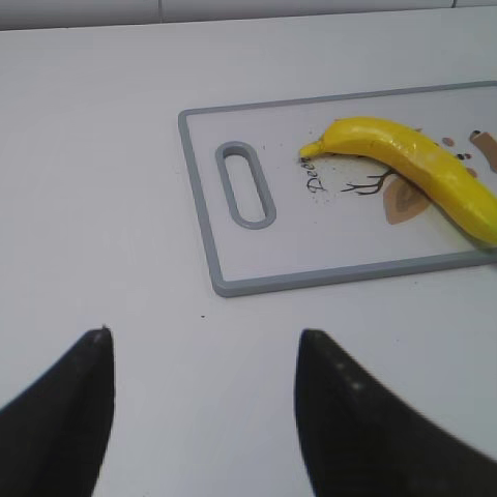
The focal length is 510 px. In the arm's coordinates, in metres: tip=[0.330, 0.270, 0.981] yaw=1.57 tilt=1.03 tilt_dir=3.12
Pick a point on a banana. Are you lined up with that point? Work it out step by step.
Banana: pixel (384, 140)
Going straight down, the gripper lands: below the picture
Gap right in the picture ≈ 0.173 m
Gap up in the picture ≈ 0.303 m
Picture right, in the arm's axes = (cos(yaw), sin(yaw)) = (cos(1.57), sin(1.57)) = (0.001, 1.000)
Picture up, in the arm's axes = (-sin(yaw), cos(yaw)) = (-1.000, 0.001)
Move = gap right · picture right + gap up · picture up = 0.173 · (0.001, 1.000) + 0.303 · (-1.000, 0.001) = (-0.303, 0.173) m
Target = tip + move = (0.330, 0.270) + (-0.303, 0.173) = (0.027, 0.443) m
Distance to move = √((-0.303)² + 0.173²) = 0.349 m
Lined up (within 0.02 m)? 0.349 ≥ 0.02, so no
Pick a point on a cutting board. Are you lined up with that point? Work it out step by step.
Cutting board: pixel (286, 223)
Going straight down, the gripper lands: below the picture
Gap right in the picture ≈ 0.082 m
Gap up in the picture ≈ 0.229 m
Picture right, in the arm's axes = (cos(yaw), sin(yaw)) = (cos(1.57), sin(1.57)) = (0.001, 1.000)
Picture up, in the arm's axes = (-sin(yaw), cos(yaw)) = (-1.000, 0.001)
Move = gap right · picture right + gap up · picture up = 0.082 · (0.001, 1.000) + 0.229 · (-1.000, 0.001) = (-0.229, 0.082) m
Target = tip + move = (0.330, 0.270) + (-0.229, 0.082) = (0.101, 0.352) m
Distance to move = √((-0.229)² + 0.082²) = 0.243 m
Lined up (within 0.02 m)? 0.243 ≥ 0.02, so no
